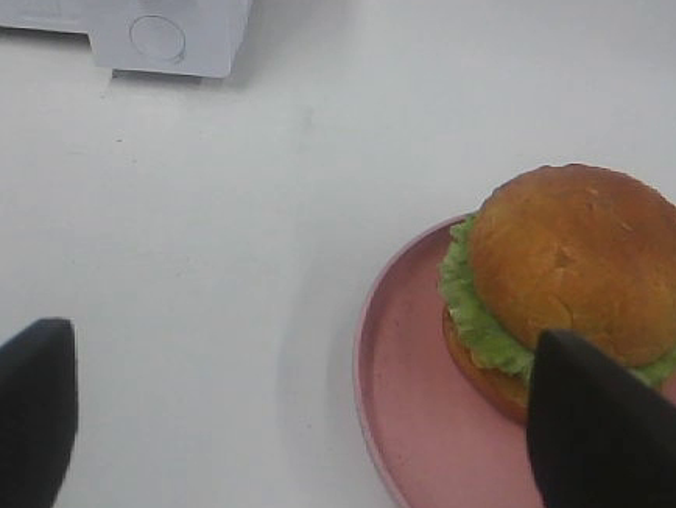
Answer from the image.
Moving straight along its axis, the tool tip reaches the level of the burger near column 580, row 250 after 17.9 cm.
Centering the tool tip on the pink plate near column 447, row 454 calls for a sideways translation of 6.4 cm to the right.
The remaining forward travel before the fingers are even with the small round button near column 158, row 39 is 39.4 cm.
In the gripper's forward direction, the gap from the tips to the pink plate near column 447, row 454 measures 18.3 cm.
